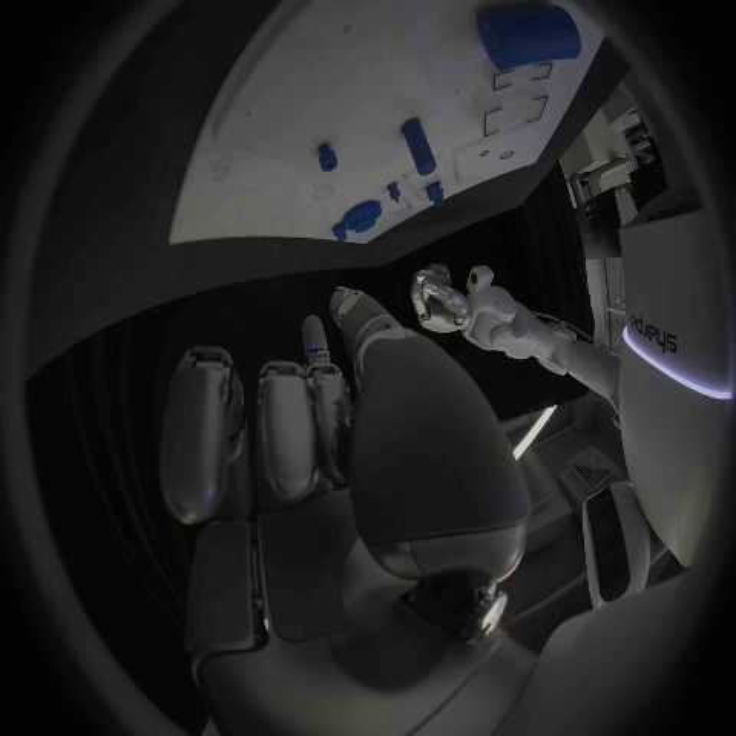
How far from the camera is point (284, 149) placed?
10.2 cm

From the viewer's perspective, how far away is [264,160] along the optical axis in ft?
0.38

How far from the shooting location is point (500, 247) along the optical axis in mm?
1015

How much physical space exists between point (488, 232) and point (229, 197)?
1323 mm

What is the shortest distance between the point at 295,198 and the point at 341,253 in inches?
11.04

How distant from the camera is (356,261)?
57.2 cm

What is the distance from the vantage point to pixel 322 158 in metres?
0.12

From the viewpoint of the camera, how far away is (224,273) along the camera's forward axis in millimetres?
255

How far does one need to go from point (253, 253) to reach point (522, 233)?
4.678 feet

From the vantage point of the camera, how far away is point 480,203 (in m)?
0.41

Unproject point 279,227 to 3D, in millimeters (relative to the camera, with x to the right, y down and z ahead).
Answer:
(-101, -137, 220)

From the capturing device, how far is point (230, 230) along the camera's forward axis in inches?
6.77

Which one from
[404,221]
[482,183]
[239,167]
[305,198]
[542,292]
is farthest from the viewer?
[542,292]

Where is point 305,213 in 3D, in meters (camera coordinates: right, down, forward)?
(-0.068, -0.149, 0.220)

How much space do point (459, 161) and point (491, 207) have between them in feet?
1.28

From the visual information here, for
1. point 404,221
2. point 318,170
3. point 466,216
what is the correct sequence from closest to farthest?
point 318,170 < point 404,221 < point 466,216

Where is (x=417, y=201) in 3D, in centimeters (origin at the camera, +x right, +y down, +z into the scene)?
(9.5, -22.7, 30.3)

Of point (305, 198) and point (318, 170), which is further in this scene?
point (305, 198)

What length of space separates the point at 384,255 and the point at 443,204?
287 millimetres

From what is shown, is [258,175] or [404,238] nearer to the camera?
[258,175]

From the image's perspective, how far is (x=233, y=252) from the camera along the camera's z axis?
0.719ft

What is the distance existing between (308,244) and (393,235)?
0.24 metres

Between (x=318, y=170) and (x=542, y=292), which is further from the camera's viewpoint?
(x=542, y=292)
